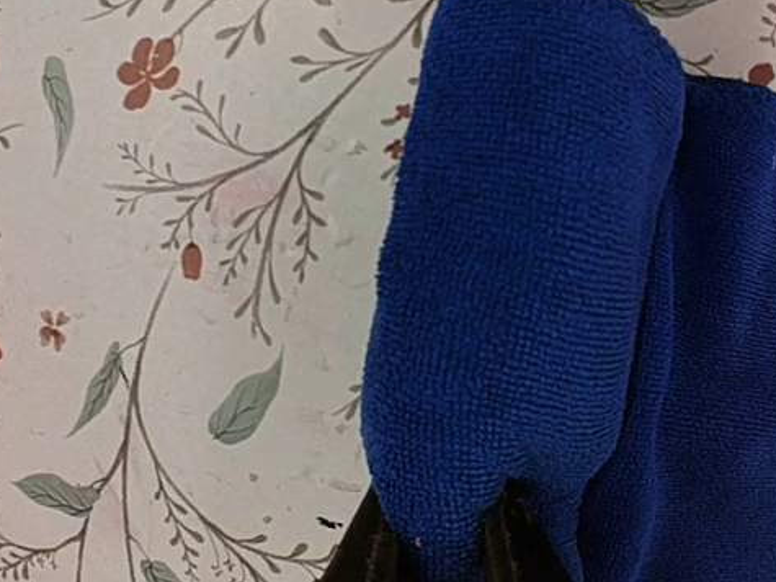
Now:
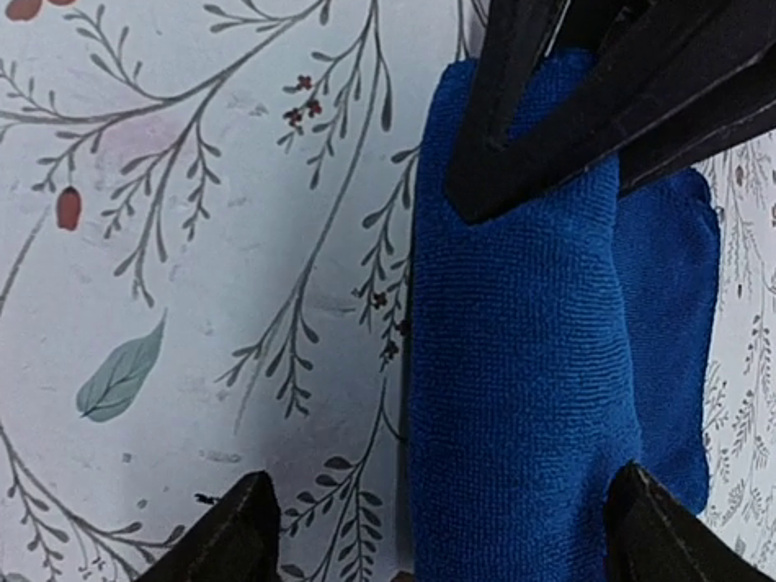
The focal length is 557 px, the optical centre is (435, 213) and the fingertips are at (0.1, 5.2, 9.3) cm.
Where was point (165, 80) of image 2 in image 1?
[263, 136]
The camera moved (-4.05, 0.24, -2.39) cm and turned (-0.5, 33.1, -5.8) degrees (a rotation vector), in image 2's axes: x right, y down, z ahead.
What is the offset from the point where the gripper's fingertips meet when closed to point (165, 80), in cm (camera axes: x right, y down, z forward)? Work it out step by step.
Match in image 1: (263, 136)
Lens distortion: large, but it has little effect on this depth
With the camera's turn undone = (263, 136) rotated by (0.5, -33.1, 5.8) degrees = (-218, 45)
Shift in x = -218 - 165 = -383 px
Pixels from centre = -218 - 435 = -653 px
Depth = (focal length * move right - pixels from centre * move ahead) / shift = (557 * (-4.05) - (-653) * (-2.39)) / (-383) = (-2255.85 - 1560.67) / (-383) = -3816.52 / (-383) = 10.0 cm
Right of the camera ~ -5.3 cm
Down from the camera ~ -2.6 cm
Offset = (right, down, depth) - fingertips = (-5.3, -2.6, 10.0) - (0.1, 5.2, 9.3) = (-5.4, -7.8, 0.7) cm
Between the fingers? no
